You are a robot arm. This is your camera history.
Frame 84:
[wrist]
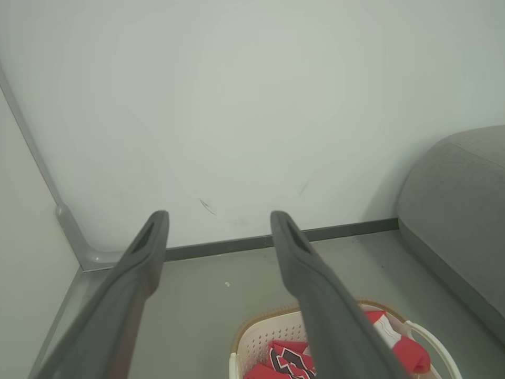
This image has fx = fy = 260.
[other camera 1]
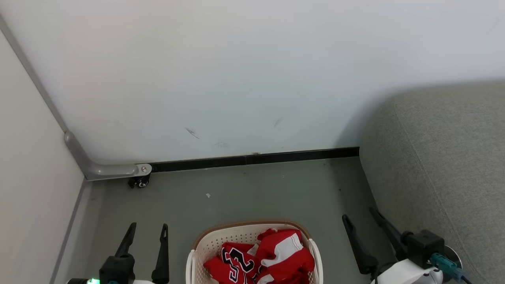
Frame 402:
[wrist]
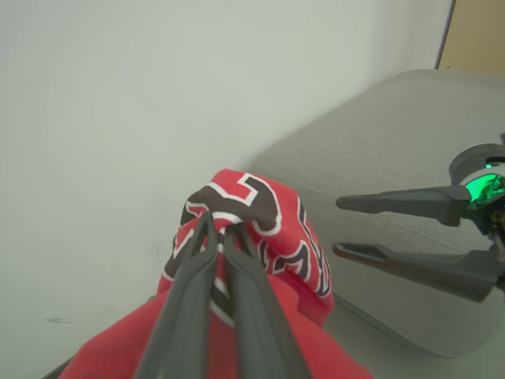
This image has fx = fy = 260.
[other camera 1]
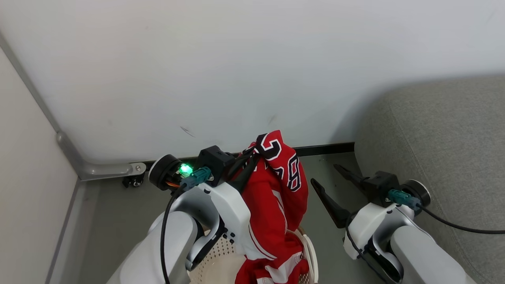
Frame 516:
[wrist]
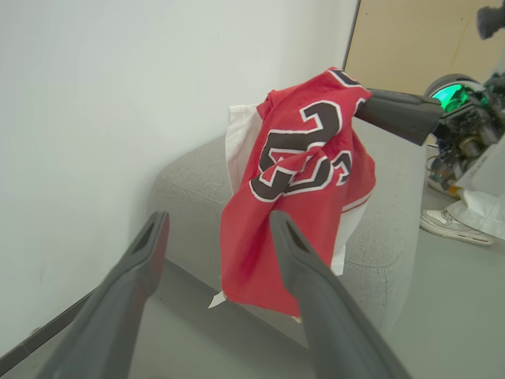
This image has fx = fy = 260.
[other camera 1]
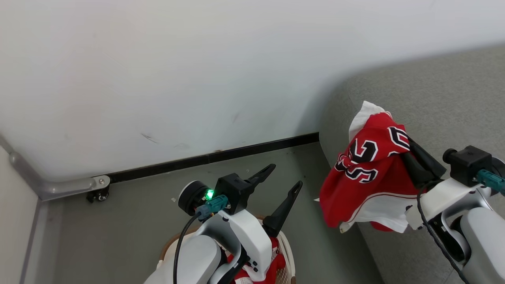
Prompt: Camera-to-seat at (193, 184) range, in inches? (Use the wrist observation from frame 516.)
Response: 21.6 in

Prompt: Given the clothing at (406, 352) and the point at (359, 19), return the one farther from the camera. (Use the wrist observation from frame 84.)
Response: the point at (359, 19)

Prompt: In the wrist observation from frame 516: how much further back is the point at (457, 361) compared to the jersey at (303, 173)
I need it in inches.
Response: 18.2 in

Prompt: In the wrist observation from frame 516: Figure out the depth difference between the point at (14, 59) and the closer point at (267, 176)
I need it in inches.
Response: 6.6 in

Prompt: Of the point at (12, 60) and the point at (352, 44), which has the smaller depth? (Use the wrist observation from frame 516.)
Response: the point at (12, 60)

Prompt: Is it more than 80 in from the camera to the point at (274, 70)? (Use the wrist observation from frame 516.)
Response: no

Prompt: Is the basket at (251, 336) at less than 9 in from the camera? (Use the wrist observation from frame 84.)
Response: no

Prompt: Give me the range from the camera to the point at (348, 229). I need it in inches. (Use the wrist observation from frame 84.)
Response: 32.0 in

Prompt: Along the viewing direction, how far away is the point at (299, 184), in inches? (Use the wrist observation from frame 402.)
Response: 22.4 in

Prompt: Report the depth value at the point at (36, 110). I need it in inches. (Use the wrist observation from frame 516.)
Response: 15.2 in

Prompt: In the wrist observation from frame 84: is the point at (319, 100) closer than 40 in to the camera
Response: yes

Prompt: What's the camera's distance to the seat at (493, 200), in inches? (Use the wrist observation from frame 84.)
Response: 19.4 in

